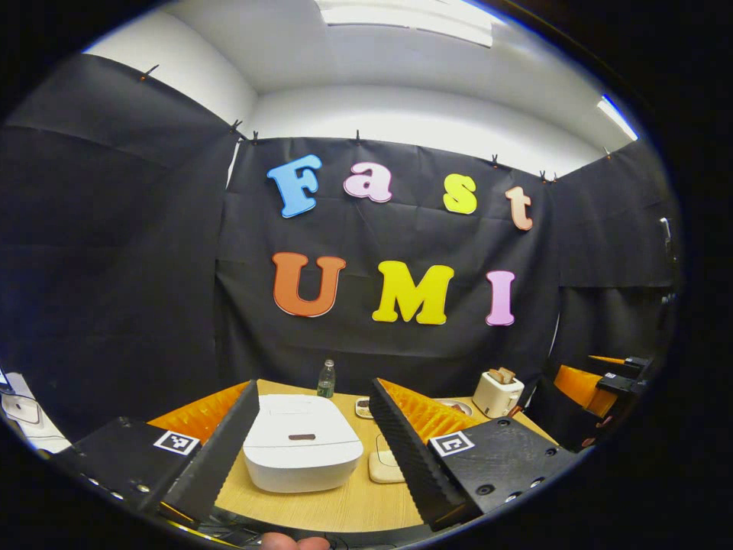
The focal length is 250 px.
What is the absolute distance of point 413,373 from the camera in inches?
37.59

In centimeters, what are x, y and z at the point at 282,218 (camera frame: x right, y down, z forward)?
(-35.8, -28.1, 99.2)

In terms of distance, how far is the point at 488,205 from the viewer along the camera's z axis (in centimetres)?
103.2

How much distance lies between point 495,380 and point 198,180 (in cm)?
142.7

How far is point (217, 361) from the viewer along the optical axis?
2.876ft

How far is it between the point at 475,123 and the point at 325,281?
1.66 m

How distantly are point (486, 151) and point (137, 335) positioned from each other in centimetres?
209.2

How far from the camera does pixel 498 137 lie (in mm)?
1306

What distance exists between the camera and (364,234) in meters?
1.01

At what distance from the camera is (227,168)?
895mm

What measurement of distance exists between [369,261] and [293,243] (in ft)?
1.09

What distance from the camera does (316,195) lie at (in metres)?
1.02

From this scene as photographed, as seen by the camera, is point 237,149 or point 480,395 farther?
point 237,149

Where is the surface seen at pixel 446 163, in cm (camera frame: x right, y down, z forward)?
(41.8, -61.5, 104.6)

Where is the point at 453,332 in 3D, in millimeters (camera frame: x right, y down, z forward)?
(382, 276, 981)

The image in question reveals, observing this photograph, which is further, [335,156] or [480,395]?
[335,156]

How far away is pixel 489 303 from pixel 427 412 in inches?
40.94

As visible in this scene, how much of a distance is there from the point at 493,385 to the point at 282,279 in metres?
0.94

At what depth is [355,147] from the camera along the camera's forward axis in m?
1.05

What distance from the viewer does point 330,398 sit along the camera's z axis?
2.474ft
